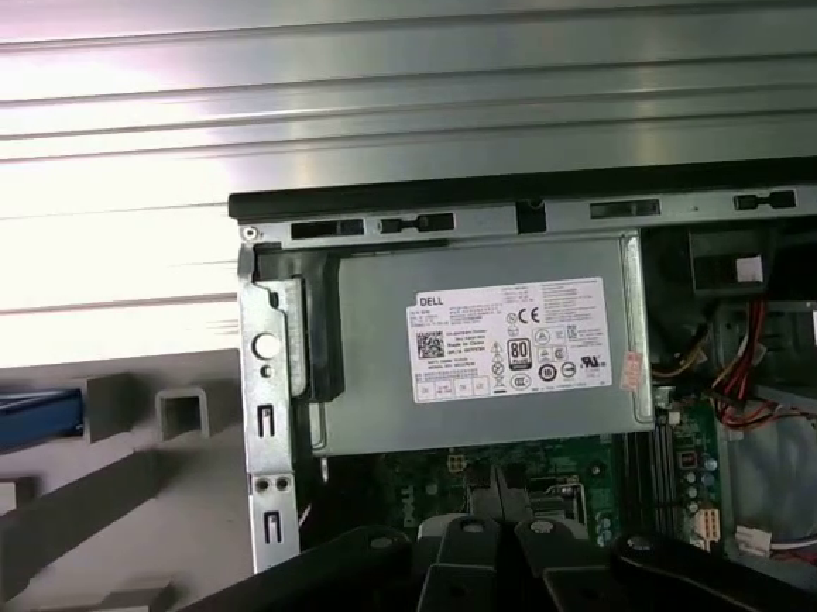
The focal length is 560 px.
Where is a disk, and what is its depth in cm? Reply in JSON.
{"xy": [35, 415], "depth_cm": 29.0}
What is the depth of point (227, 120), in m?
0.38
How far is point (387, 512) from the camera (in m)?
0.35
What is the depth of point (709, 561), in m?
0.10
